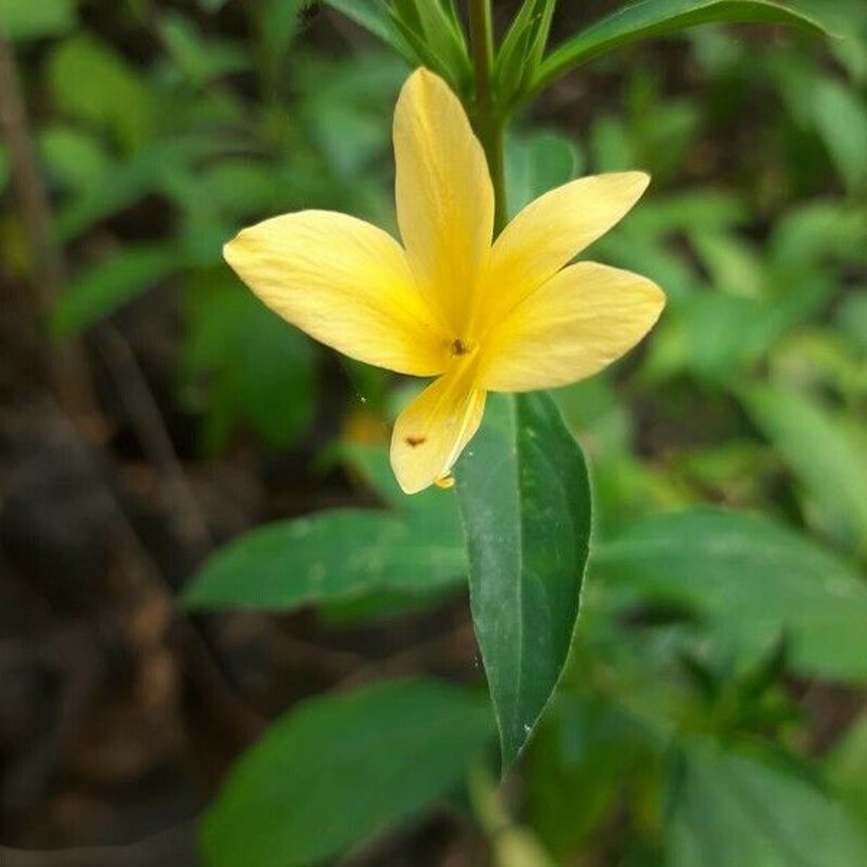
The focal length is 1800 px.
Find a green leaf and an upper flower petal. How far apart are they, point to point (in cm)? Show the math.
Green leaf: pixel (523, 552), depth ~ 15.8 cm
Upper flower petal: pixel (441, 194), depth ~ 15.7 cm
Difference across the image ~ 3.2 cm
Depth difference = 15.8 - 15.7 = 0.1 cm
Distance = sqrt(difference across the image**2 + depth difference**2) = sqrt(3.2**2 + 0.1**2) = 3.2 cm
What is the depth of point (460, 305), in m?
0.163
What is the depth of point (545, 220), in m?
0.154
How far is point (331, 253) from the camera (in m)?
0.154
